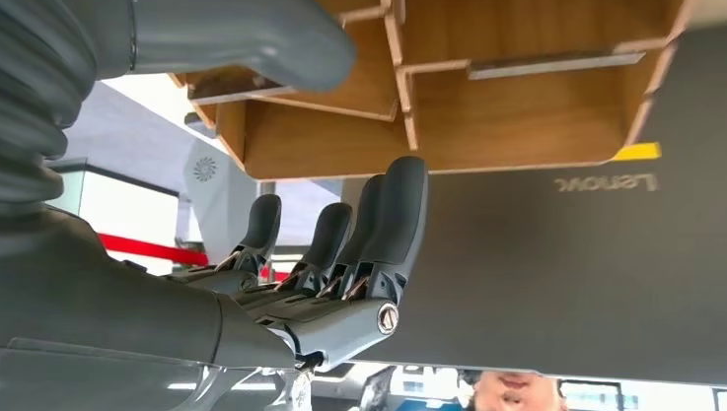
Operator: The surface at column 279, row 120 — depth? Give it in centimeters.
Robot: 24.6 centimeters
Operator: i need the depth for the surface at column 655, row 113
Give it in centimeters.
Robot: 29.5 centimeters
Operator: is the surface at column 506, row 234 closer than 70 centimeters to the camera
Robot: yes
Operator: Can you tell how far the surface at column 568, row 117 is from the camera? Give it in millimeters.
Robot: 210 millimeters
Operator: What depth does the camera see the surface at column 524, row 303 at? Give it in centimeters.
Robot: 25.9 centimeters
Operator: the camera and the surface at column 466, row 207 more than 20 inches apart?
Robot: no
